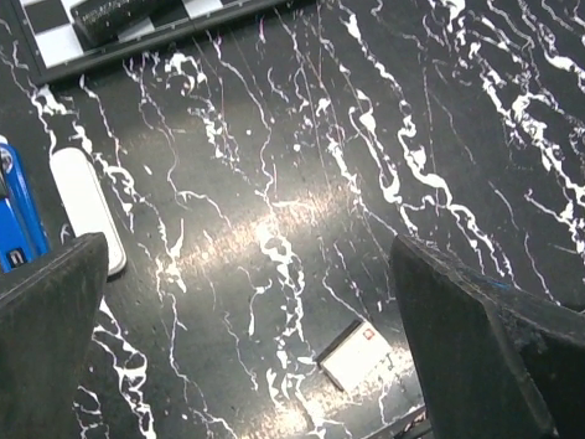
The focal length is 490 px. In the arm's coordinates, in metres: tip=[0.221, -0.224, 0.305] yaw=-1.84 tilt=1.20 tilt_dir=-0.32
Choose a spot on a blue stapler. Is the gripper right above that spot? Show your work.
Blue stapler: pixel (14, 221)
Spot straight below the gripper: (206, 313)
Offset right in the picture ≈ -0.155 m
Offset up in the picture ≈ 0.064 m
Picture right, in the arm's axes = (cos(yaw), sin(yaw)) = (cos(-1.84), sin(-1.84)) = (-0.266, -0.964)
Picture up, in the arm's axes = (-sin(yaw), cos(yaw)) = (0.964, -0.266)
Move = offset right × picture right + offset up × picture up = -0.155 × (-0.266, -0.964) + 0.064 × (0.964, -0.266) = (0.103, 0.132) m
New position = tip + move = (0.221, -0.224) + (0.103, 0.132) = (0.324, -0.092) m
Length of the move = √(0.103² + 0.132²) = 0.167 m
Lined up (within 0.02 m)? 0.167 ≥ 0.02, so no
